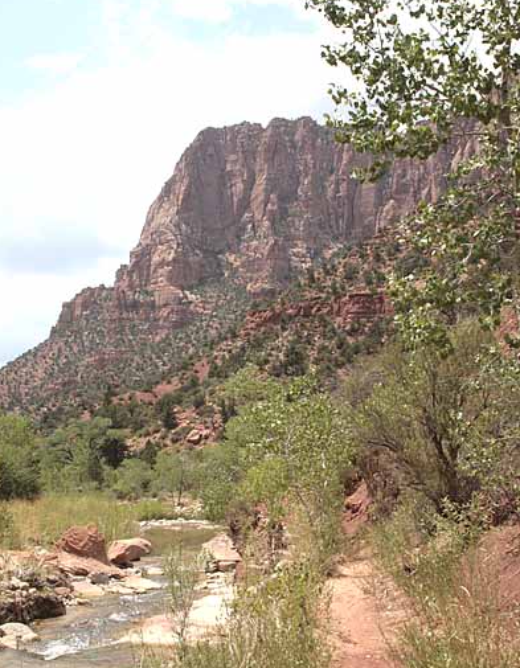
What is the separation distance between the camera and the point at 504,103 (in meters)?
5.42

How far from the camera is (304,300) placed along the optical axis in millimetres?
70917

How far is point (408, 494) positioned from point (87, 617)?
21.4 ft

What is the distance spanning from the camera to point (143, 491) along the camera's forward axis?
51118mm

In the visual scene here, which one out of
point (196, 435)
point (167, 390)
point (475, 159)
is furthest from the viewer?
point (167, 390)

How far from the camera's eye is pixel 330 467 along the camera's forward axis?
44.2 feet

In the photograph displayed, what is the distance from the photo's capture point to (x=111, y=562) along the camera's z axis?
20.9m

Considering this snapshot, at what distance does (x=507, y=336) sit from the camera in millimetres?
5149

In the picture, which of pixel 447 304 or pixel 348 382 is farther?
pixel 348 382

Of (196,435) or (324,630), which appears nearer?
(324,630)

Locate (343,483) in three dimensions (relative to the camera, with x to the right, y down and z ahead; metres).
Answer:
(2.20, 3.96, 18.80)

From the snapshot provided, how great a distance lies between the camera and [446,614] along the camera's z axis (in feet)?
15.5

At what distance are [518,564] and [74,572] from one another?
13336 millimetres

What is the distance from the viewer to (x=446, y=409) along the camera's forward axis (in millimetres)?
11875

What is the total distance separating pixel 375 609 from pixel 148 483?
146 ft

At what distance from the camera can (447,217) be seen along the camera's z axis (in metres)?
5.32

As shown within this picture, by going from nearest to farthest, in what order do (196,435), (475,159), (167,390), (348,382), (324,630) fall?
1. (475,159)
2. (324,630)
3. (348,382)
4. (196,435)
5. (167,390)

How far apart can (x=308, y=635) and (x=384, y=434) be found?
23.9 ft

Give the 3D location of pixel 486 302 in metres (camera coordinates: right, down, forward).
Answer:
(1.61, -0.22, 5.16)

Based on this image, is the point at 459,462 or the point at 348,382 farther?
the point at 348,382

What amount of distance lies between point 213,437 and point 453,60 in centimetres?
5638

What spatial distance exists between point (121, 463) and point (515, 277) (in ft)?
184

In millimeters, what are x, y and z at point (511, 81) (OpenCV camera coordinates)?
(1976, -1985, 5805)
